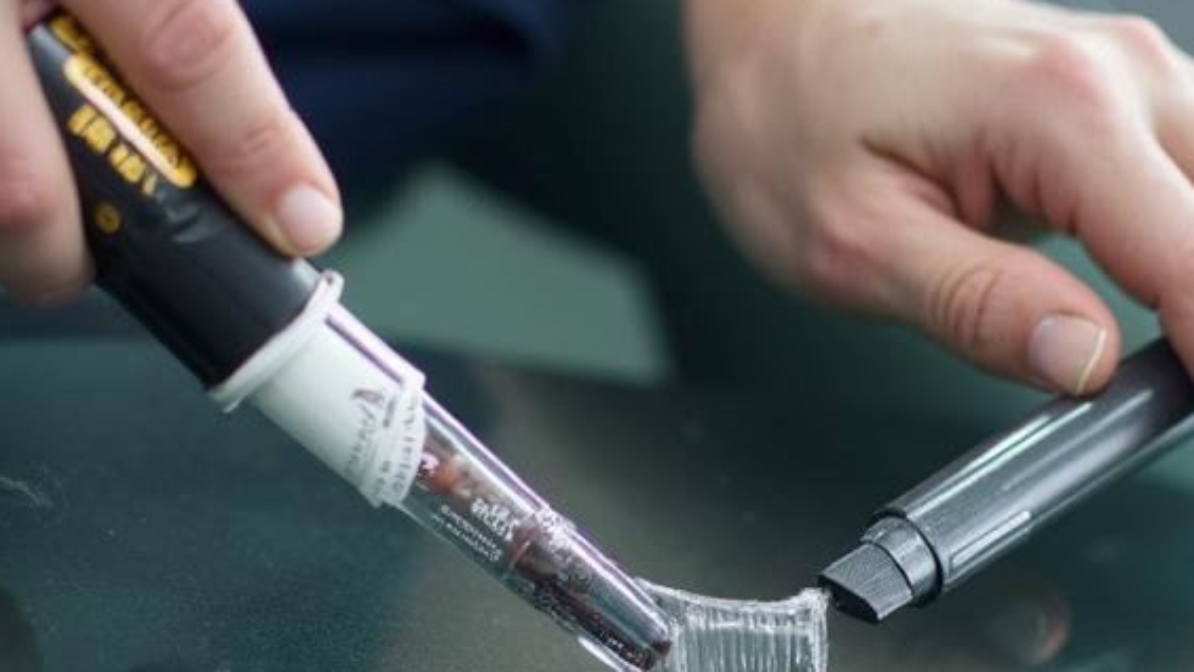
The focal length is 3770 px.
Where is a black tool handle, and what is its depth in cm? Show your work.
Pixel: (163, 216)
Endpoints: (34, 30), (250, 356)
Size in the image = sqrt((250 - 34)^2 + (356 - 30)^2) = 391 px
True size ≈ 7.6 cm
Distance = focal length * true size / size in the image = 3770 * 7.6 / 391 = 73.3 cm
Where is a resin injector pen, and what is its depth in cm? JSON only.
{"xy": [315, 358], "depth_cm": 73.7}
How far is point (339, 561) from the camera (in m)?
0.790
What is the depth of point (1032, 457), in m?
0.810
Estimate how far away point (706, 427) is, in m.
0.886
